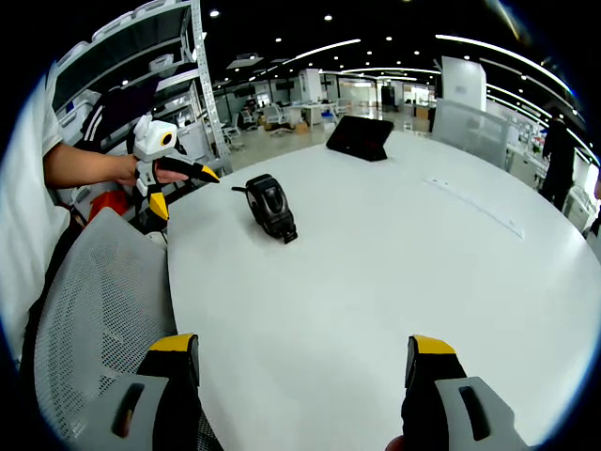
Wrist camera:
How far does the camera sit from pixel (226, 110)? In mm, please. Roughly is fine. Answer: About 4438 millimeters from the camera.
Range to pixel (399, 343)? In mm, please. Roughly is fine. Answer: Roughly 162 millimeters from the viewpoint.
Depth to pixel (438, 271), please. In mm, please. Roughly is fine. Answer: Pixel (438, 271) sits about 216 millimeters away.
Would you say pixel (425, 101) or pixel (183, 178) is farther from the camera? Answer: Pixel (425, 101).
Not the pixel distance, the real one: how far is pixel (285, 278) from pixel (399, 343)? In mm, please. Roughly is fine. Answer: About 153 millimeters apart.
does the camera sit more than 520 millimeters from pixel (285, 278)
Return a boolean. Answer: False
